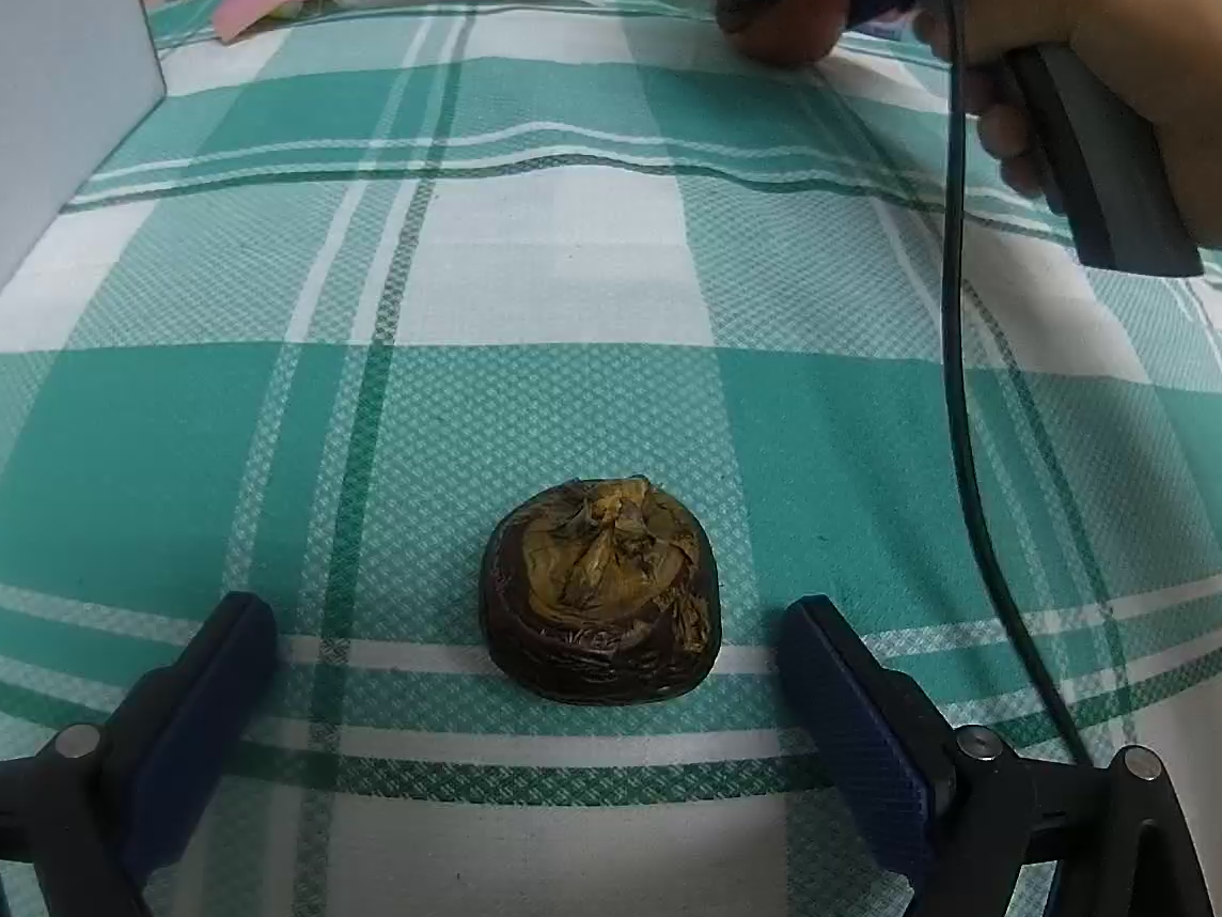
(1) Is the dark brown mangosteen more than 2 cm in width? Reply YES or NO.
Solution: YES
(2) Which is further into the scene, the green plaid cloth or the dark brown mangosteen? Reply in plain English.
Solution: For the green plaid cloth versus the dark brown mangosteen, the deeper object is the green plaid cloth.
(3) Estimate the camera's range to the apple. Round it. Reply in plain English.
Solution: Seen from the camera, the apple lies at a depth of 24 cm.
